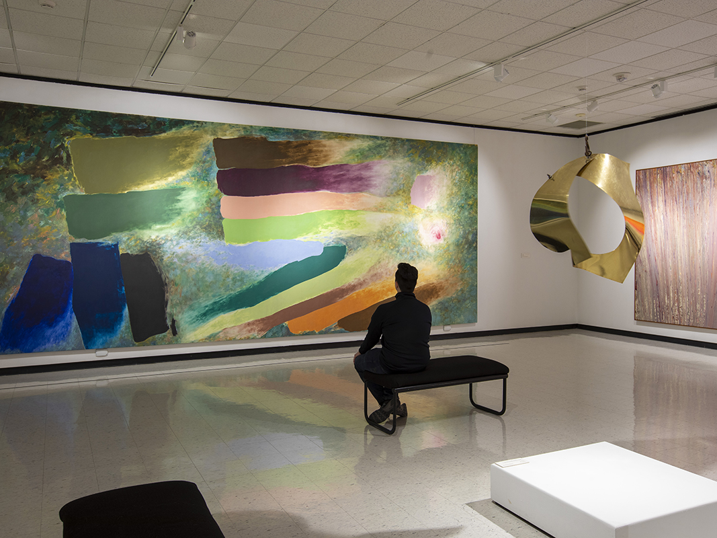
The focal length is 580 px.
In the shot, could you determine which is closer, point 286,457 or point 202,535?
point 202,535

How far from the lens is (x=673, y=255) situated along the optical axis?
9057 mm

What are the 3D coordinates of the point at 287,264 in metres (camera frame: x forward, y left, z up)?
(8.42, 1.03, 0.06)

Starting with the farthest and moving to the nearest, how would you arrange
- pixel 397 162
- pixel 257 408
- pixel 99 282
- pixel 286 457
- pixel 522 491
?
pixel 397 162 → pixel 99 282 → pixel 257 408 → pixel 286 457 → pixel 522 491

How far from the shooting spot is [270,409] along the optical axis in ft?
18.0

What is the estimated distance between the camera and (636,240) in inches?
136

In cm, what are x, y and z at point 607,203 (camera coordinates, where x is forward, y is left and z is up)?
(1025, -445, 117)

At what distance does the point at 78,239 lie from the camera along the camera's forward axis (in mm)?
7232

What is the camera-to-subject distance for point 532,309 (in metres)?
10.6

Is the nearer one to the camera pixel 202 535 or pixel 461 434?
pixel 202 535

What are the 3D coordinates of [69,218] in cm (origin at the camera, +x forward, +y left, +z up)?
(718, 355, 62)

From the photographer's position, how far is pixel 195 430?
4801 mm

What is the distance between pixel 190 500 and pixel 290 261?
6.12 metres

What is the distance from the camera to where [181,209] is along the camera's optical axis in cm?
777

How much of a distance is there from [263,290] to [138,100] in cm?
300

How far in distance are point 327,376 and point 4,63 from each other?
16.6 ft

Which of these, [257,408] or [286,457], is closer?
[286,457]

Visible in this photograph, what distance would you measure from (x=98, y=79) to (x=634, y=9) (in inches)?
235

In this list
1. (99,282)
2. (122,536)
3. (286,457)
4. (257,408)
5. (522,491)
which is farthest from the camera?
(99,282)

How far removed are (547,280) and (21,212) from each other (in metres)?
8.48

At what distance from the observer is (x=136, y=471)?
12.7 ft

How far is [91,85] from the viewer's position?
23.9ft

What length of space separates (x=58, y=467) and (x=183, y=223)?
4.25 m
